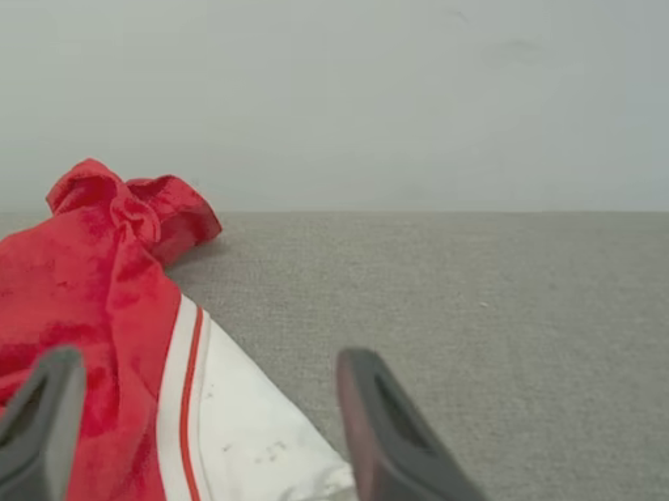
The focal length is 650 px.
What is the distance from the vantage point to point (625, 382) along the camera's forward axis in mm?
316

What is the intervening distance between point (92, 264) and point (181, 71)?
296 millimetres

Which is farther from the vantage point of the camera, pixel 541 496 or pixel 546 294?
pixel 546 294

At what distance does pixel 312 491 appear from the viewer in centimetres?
22.9

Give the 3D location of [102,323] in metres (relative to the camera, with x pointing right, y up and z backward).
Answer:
(-0.110, -0.034, -0.291)

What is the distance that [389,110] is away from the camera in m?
0.589

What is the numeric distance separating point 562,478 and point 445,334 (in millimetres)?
93

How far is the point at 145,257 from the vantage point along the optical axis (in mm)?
320

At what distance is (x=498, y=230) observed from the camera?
44.5 centimetres

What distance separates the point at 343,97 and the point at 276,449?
0.399 m

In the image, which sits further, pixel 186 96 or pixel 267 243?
pixel 186 96

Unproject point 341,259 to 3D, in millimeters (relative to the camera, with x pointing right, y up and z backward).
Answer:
(3, -6, -400)

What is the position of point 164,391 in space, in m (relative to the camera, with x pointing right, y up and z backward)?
(-0.072, -0.060, -0.264)

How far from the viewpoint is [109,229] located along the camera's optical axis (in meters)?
0.334

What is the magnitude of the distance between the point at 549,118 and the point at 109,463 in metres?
0.494

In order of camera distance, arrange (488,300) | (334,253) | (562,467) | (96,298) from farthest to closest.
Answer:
(334,253) > (488,300) > (96,298) > (562,467)

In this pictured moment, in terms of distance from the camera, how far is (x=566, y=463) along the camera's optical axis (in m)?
0.271

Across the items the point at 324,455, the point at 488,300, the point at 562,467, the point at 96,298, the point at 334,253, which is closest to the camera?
the point at 324,455

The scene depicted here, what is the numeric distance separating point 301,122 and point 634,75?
10.49 inches

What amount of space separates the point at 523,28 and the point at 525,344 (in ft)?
1.049

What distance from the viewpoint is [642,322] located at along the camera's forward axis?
357mm

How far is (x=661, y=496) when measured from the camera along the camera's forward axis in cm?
26.2

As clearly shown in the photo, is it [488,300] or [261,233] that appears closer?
[488,300]
